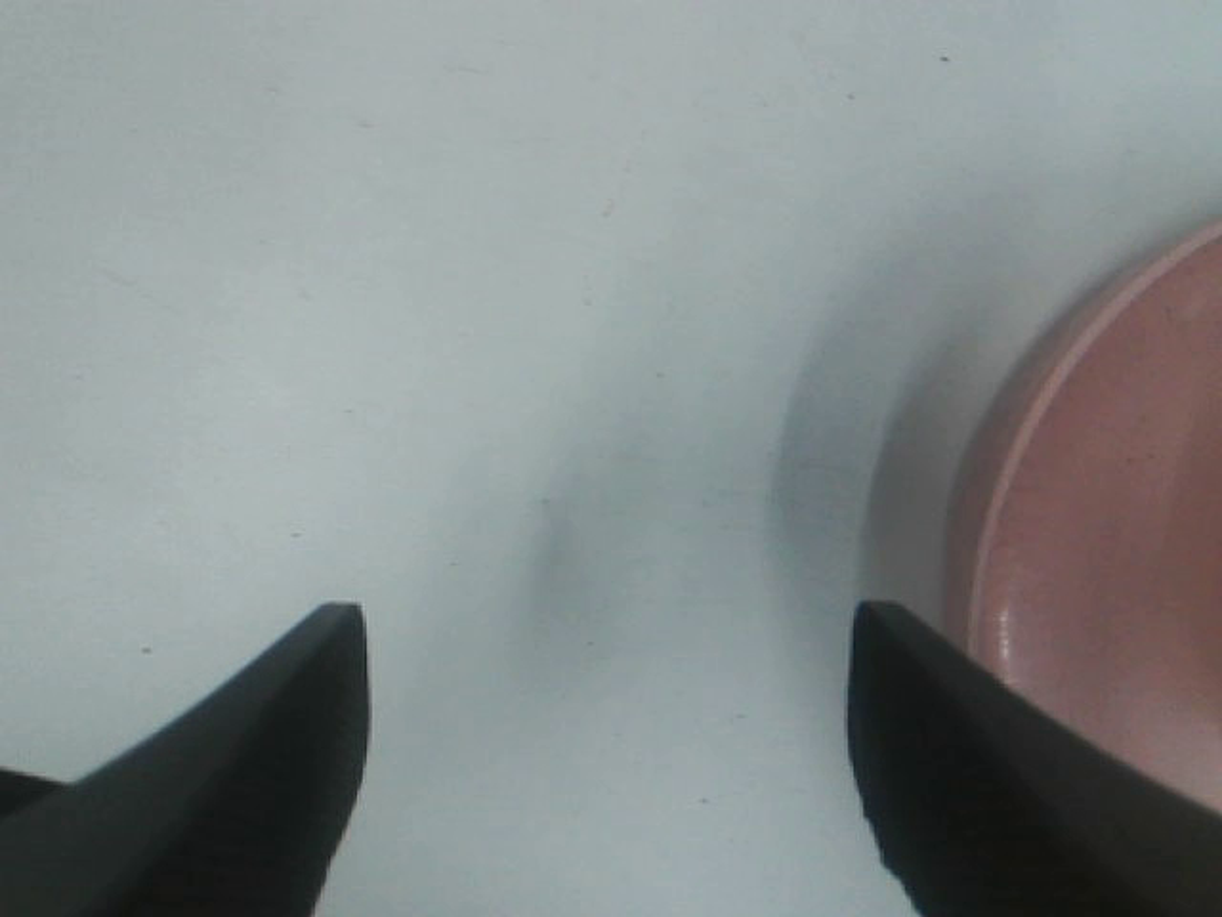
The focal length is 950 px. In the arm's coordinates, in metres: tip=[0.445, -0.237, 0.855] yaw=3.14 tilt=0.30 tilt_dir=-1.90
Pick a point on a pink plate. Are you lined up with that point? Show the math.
Pink plate: at (1108, 575)
Where the gripper would land: (556, 516)
Gap right in the image ≈ 0.136 m
Gap up in the image ≈ -0.016 m
Image right, in the arm's axes = (cos(yaw), sin(yaw)) = (cos(3.14), sin(3.14)) = (-1.000, 0.002)
Image up, in the arm's axes = (-sin(yaw), cos(yaw)) = (-0.002, -1.000)
Move = gap right × image right + gap up × image up = 0.136 × (-1.000, 0.002) + (-0.016) × (-0.002, -1.000) = (-0.136, 0.016) m
Goal = tip + move = (0.445, -0.237) + (-0.136, 0.016) = (0.309, -0.221) m
Length of the move = √((-0.136)² + 0.016²) = 0.137 m
Lined up (within 0.02 m)? 0.137 ≥ 0.02, so no
